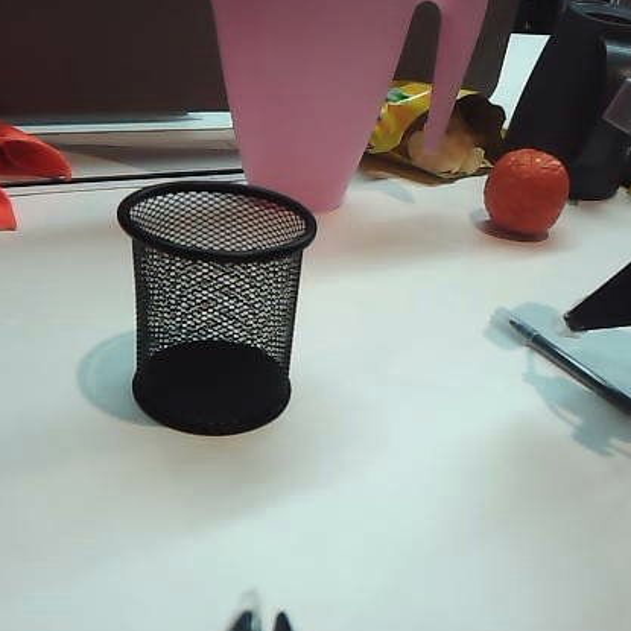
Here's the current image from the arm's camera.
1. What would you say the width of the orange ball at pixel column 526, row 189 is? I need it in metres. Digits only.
0.070
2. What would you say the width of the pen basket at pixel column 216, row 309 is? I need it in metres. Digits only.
0.075
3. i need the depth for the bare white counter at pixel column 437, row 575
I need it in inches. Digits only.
11.2
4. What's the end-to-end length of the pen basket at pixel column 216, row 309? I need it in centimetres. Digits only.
12.7
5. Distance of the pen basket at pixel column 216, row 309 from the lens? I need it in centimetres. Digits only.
30.6
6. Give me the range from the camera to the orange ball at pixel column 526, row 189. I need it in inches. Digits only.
22.8
